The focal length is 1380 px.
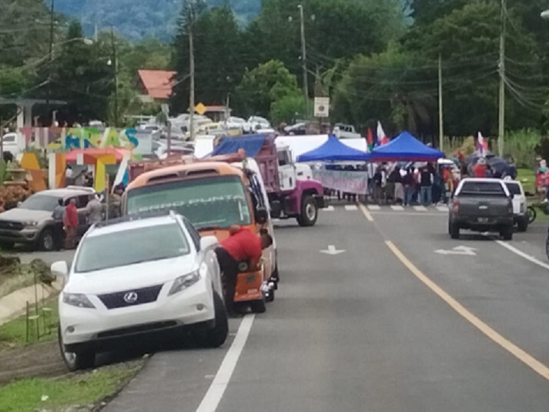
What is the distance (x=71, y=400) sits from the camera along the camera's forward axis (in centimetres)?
1340

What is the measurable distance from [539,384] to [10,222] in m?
31.3

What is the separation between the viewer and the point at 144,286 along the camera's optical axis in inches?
637

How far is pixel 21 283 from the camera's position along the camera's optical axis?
31687 mm

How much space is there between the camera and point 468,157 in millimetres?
65875

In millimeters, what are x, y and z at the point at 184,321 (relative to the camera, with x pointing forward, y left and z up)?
(16250, 1060, -1359)

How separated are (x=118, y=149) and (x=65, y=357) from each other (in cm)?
3058

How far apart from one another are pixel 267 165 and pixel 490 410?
31027 millimetres

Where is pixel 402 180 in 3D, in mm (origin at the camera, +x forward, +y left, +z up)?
(60469, -5595, 1112)

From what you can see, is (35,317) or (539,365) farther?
(35,317)

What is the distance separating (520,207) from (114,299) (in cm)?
2943

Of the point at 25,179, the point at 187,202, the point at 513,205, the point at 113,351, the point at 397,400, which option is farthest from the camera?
the point at 25,179

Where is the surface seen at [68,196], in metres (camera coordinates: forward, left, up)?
(43.25, 6.44, 0.29)

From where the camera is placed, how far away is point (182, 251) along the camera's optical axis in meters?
17.3

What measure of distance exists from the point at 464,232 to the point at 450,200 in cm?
294

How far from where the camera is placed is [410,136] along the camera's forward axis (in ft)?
199

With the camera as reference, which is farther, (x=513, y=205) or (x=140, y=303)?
(x=513, y=205)

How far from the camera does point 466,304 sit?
77.2ft

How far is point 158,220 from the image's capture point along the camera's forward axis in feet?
59.6

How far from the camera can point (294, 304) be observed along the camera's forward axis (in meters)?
23.5

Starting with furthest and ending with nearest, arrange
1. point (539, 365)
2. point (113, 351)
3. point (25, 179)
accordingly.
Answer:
point (25, 179)
point (113, 351)
point (539, 365)

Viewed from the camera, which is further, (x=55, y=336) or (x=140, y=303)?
(x=55, y=336)

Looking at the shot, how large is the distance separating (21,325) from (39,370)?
7.54 m
